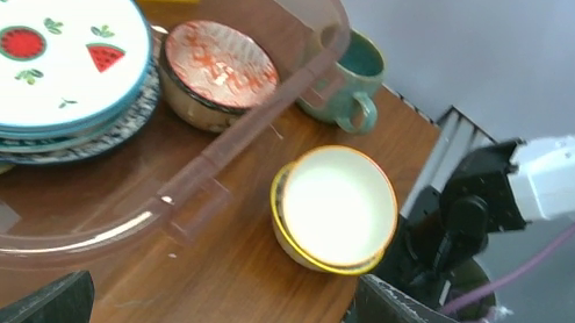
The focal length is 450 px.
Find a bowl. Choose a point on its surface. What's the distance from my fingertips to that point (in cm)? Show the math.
Where the fingertips would meet: at (221, 285), depth ≈ 14.8 cm
Bowl: at (338, 201), depth ≈ 42.4 cm
Ahead = object depth - fingertip depth = 42.4 - 14.8 = 27.6 cm
Right of the fingertips ≈ 9.4 cm
Down from the fingertips ≈ -3.3 cm
Total distance = √(ahead² + right² + down²) = √(27.6² + 9.4² + (-3.3)²) = 29.3 cm
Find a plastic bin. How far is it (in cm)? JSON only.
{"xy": [142, 180], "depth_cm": 43.2}
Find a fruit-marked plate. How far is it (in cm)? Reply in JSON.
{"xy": [0, 33], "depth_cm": 37.2}
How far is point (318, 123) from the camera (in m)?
0.57
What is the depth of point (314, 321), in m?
0.43
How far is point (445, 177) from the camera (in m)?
0.61
